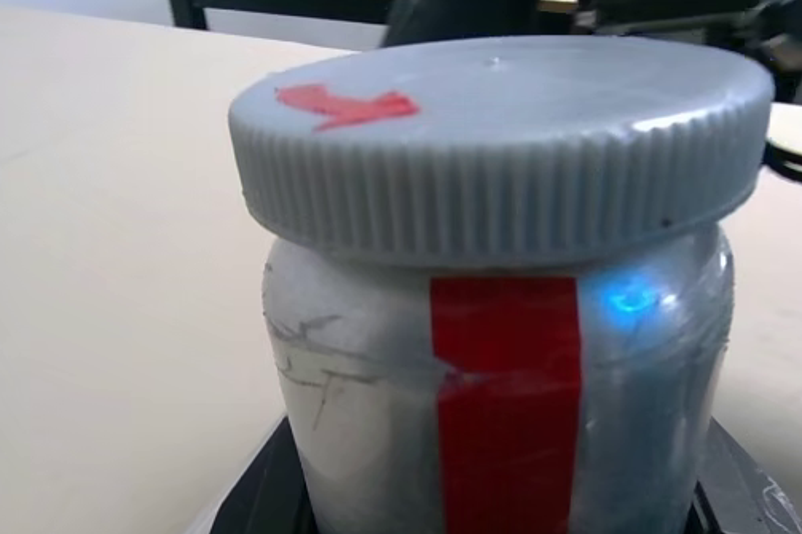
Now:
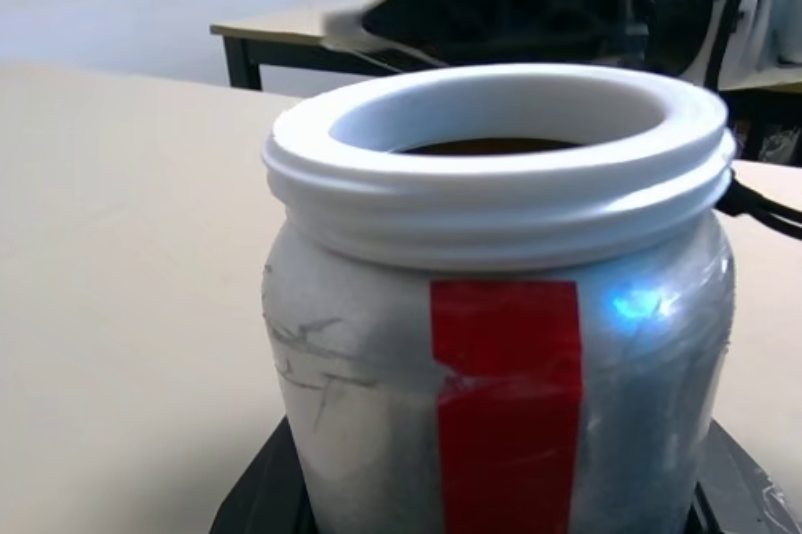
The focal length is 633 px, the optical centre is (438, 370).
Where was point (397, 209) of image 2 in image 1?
moved
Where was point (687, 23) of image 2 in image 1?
out of view
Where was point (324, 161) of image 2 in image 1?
moved
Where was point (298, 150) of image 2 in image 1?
moved
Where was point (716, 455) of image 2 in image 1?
on the gripper
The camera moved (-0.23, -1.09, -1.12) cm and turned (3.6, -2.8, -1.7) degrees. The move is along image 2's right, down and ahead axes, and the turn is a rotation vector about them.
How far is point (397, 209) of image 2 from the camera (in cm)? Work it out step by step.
Match in image 1: it moved, so can't triangulate
Estimated depth ≈ 5.7 cm
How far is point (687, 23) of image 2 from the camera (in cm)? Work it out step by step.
Match in image 1: out of view, so can't triangulate
Estimated depth ≈ 20.6 cm
